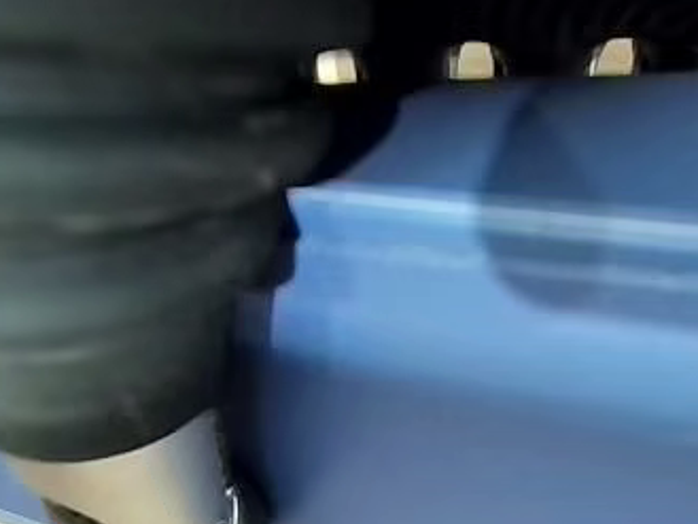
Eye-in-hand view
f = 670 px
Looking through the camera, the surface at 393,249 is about 7.2 cm away.
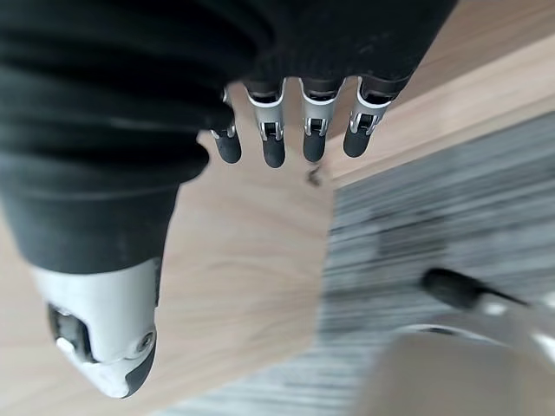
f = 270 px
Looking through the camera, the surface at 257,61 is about 7.0 cm away.
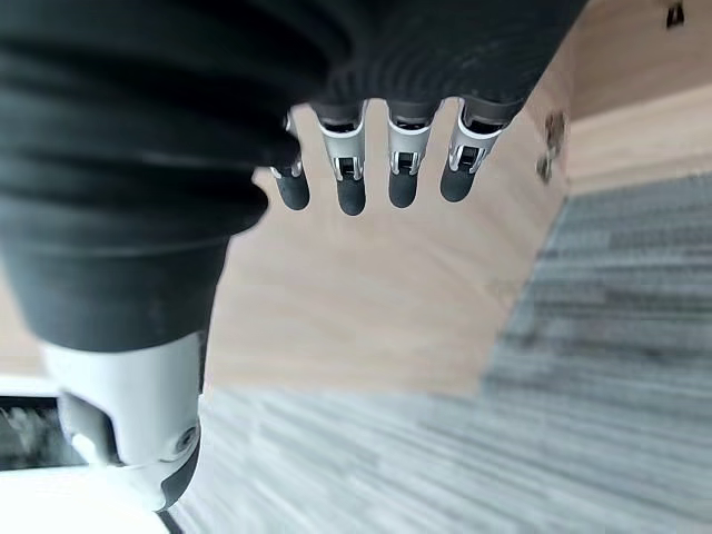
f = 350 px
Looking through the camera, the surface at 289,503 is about 92.9 cm away.
